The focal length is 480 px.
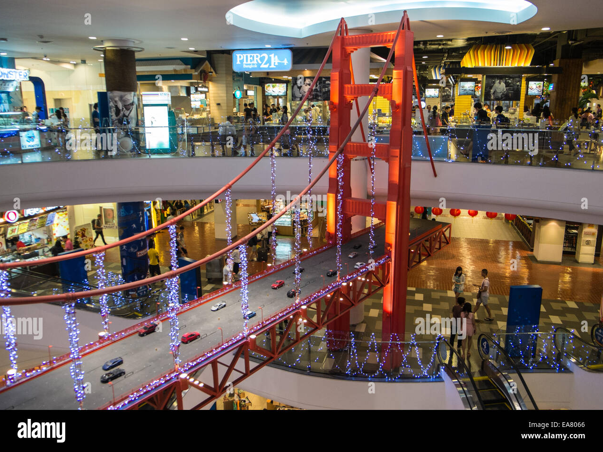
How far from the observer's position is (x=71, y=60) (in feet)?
66.8

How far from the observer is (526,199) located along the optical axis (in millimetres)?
10471

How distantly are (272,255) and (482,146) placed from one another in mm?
7537

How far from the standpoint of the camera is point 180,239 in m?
14.5

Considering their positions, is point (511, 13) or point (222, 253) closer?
point (222, 253)

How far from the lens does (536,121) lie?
1311cm

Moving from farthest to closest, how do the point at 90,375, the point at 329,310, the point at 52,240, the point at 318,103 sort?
1. the point at 318,103
2. the point at 52,240
3. the point at 329,310
4. the point at 90,375

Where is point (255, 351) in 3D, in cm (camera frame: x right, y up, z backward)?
(-62, -168, -639)

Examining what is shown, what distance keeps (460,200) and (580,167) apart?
98.3 inches

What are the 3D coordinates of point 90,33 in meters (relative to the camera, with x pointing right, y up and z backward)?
(-5.18, 4.72, -11.73)

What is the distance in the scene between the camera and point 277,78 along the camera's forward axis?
24828 millimetres

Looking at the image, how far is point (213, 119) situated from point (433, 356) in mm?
8798

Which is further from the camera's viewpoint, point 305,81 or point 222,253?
point 305,81

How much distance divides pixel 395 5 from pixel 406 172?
4173mm

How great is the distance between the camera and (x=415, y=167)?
1127 cm

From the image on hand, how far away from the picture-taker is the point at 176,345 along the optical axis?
18.5 feet

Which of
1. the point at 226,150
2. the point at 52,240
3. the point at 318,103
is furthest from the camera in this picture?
the point at 318,103

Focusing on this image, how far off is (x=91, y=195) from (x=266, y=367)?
250 inches

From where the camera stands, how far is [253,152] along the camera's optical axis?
1249 cm

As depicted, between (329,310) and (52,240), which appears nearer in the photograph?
(329,310)

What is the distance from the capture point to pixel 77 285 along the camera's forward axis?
1069 centimetres

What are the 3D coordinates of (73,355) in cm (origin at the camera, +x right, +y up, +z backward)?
(-264, -149, -551)

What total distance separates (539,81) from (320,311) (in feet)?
55.2
